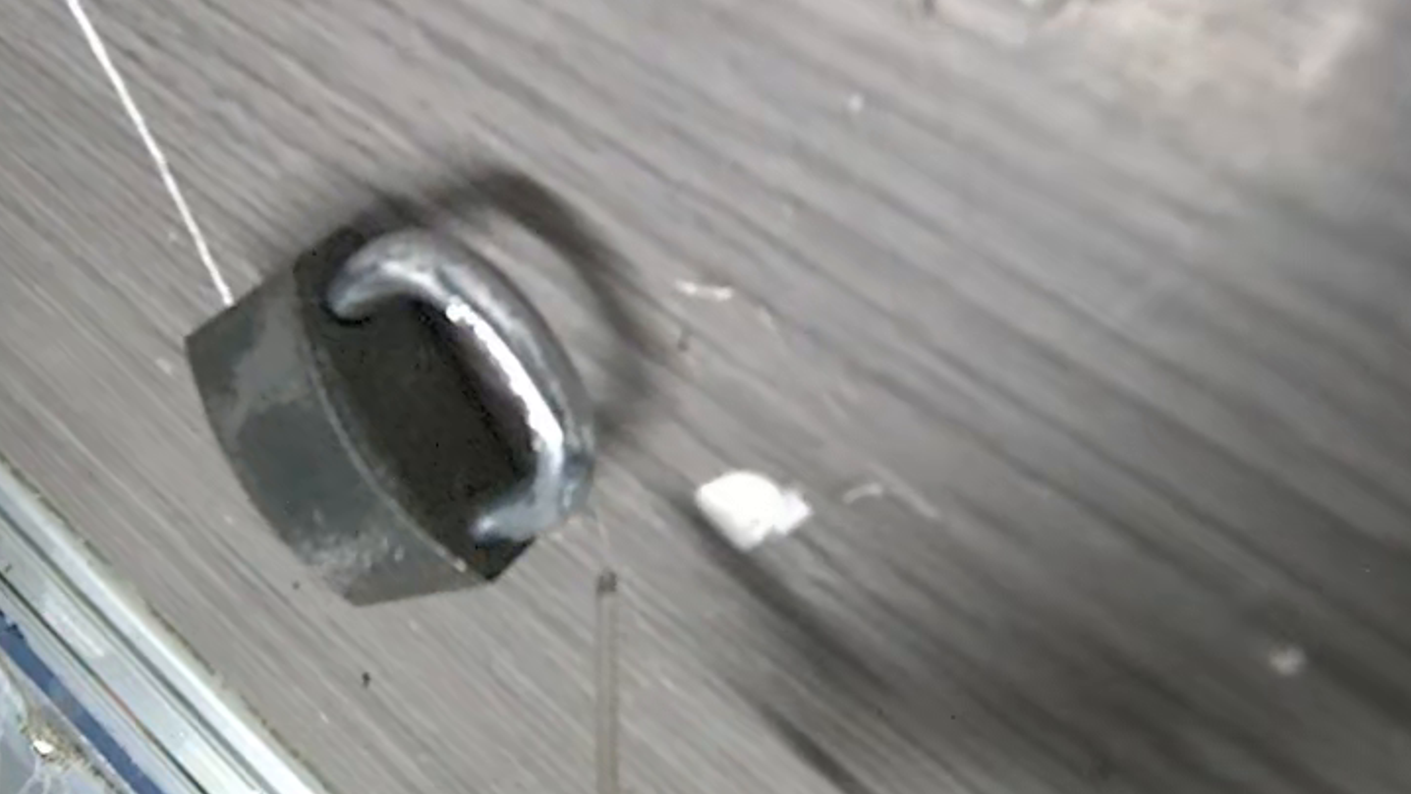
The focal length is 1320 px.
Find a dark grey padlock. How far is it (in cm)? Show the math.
Position in the image: (394, 397)
Endpoints: (292, 263), (506, 564)
Apparent size = √((506 − 292)² + (564 − 263)²) = 369 px
Physical size ≈ 3.1 cm
Depth = focal length × physical size ÷ apparent size = 1320 × 3.1 ÷ 369 = 11.1 cm
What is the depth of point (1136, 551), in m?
0.080
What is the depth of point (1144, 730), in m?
0.086
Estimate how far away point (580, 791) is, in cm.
14.5
